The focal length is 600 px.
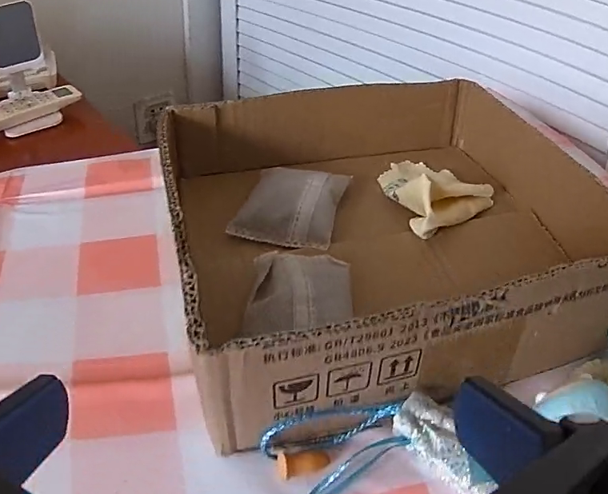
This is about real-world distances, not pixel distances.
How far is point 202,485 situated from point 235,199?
0.733ft

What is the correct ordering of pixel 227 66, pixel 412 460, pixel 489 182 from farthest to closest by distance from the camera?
pixel 227 66
pixel 489 182
pixel 412 460

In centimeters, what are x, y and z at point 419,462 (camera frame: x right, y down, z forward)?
(5.8, 10.5, 27.5)

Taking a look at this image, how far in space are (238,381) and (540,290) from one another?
0.473ft

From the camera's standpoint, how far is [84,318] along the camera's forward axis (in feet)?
1.13

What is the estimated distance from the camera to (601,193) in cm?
33.3

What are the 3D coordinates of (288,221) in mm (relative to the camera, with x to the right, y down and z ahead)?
(-10, -16, 385)

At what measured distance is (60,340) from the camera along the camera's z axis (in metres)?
0.33

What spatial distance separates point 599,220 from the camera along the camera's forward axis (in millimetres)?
338

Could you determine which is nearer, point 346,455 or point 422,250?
point 346,455

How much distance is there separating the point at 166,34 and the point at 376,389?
0.92 meters

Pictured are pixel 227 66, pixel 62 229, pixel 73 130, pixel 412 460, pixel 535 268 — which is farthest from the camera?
pixel 227 66

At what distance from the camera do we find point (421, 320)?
25.0 centimetres

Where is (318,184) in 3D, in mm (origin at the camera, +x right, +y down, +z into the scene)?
(10, -43, 411)

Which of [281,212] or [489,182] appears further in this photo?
[489,182]

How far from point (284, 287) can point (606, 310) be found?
6.98 inches

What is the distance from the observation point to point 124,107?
1.05m

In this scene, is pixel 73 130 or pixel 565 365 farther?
pixel 73 130

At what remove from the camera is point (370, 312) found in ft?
1.08

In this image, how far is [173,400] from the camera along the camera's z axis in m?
0.30

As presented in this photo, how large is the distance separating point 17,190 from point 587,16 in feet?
1.83

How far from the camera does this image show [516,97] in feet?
2.06

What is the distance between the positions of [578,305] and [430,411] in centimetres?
9.5
